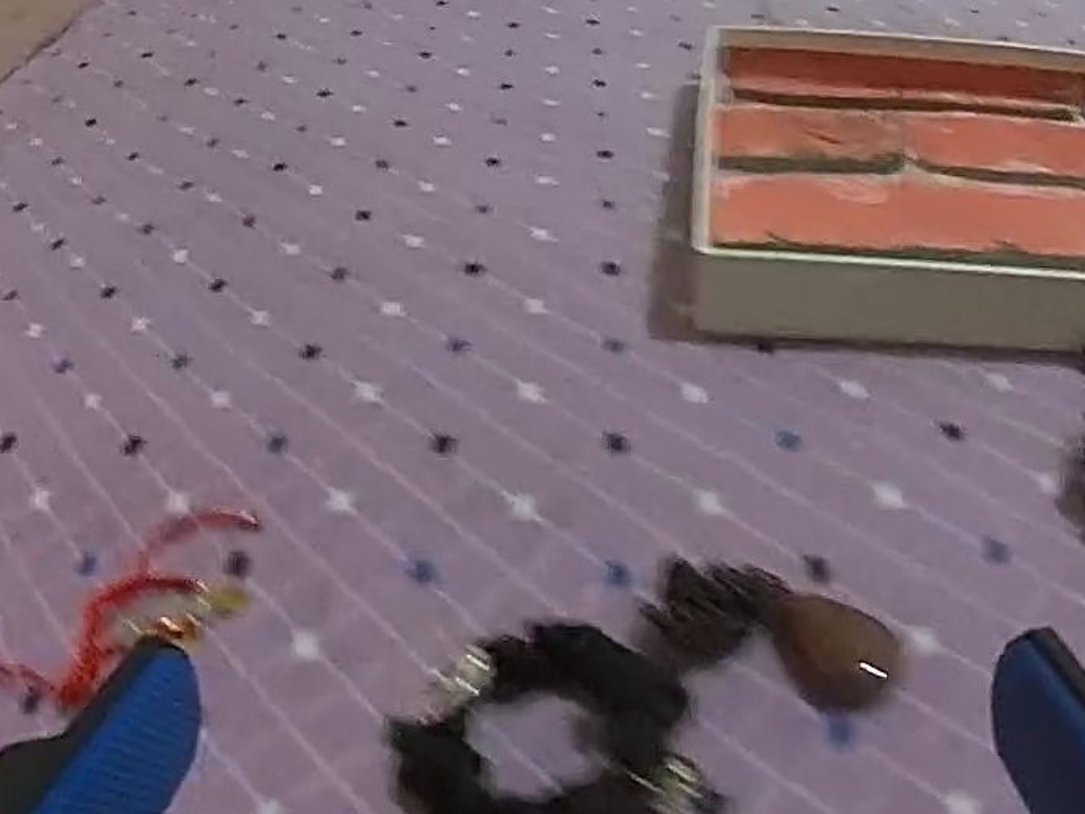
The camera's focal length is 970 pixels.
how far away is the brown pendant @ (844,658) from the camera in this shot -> Approximately 22.7 centimeters.
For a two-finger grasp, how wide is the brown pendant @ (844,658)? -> Approximately 2.5 centimeters.
